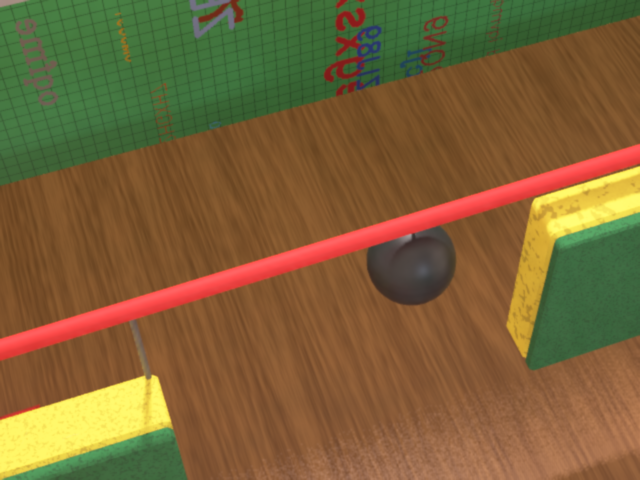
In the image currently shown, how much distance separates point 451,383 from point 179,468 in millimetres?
194

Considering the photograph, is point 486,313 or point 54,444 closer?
point 54,444

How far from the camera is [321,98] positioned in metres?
0.795

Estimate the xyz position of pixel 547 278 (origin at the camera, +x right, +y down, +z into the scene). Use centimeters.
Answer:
(9.1, 1.5, 45.5)

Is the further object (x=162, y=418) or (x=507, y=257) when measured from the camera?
(x=507, y=257)

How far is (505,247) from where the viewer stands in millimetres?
651

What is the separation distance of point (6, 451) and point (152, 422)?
0.055m

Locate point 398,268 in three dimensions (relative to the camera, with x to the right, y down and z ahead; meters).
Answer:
(0.030, 0.011, 0.433)

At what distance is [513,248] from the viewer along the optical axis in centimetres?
65.0

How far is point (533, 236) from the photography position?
0.456 m

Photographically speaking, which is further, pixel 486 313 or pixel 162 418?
pixel 486 313

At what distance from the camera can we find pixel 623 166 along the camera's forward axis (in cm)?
44.2

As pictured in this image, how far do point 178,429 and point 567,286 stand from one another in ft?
0.751

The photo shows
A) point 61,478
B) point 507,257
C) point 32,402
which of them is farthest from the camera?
point 507,257

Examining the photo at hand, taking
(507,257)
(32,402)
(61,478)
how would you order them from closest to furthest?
(61,478), (32,402), (507,257)

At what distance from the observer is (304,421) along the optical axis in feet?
1.930

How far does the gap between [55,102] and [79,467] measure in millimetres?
344

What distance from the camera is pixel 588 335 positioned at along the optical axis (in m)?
0.501

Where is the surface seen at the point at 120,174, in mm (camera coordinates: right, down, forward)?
(-120, -39, 687)

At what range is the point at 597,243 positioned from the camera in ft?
1.440

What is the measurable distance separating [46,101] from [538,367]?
1.197 feet

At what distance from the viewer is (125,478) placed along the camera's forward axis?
0.444 metres
